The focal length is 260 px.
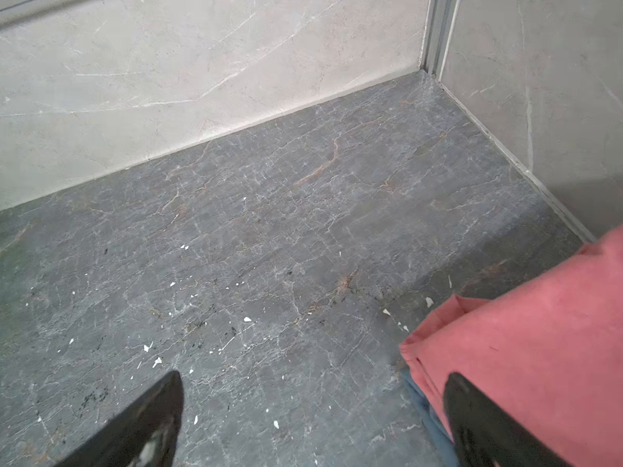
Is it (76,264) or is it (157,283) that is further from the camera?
(76,264)

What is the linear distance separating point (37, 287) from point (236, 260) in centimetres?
30.8

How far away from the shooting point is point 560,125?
13.25 inches

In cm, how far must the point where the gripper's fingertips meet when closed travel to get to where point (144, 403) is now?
5.2

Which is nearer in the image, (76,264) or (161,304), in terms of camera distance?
(161,304)

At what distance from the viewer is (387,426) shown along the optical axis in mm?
238

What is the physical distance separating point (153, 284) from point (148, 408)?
0.33 metres

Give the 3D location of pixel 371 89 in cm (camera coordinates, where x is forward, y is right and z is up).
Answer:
(48.7, 11.2, 25.1)

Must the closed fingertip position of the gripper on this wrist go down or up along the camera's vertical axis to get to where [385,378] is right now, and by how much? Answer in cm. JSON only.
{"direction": "down", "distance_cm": 8.4}

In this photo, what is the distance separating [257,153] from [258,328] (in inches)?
10.93

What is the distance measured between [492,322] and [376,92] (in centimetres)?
42.4

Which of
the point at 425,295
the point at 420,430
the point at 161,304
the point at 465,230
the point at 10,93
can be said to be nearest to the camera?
the point at 420,430

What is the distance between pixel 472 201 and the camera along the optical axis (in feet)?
1.10

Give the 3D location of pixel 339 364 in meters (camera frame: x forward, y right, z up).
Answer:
(0.270, 0.029, -0.127)

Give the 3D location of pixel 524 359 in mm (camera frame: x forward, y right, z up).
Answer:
(175, 145, -80)

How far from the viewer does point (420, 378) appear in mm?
201

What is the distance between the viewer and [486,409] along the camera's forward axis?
7.1cm

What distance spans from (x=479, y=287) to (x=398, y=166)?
188mm

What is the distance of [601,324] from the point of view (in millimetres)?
167

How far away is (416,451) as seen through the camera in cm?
22.7

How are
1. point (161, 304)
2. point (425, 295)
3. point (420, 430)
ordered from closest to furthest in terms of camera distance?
point (420, 430) → point (425, 295) → point (161, 304)

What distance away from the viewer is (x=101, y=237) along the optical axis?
0.42 metres

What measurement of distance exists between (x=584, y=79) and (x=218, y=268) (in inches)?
19.26

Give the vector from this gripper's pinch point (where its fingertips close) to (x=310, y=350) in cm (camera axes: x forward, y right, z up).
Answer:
(18.8, -0.1, -6.7)

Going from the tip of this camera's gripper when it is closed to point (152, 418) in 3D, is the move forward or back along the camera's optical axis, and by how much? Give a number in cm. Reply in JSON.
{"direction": "back", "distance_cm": 1.8}

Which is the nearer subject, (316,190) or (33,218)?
(316,190)

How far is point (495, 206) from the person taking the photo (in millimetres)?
328
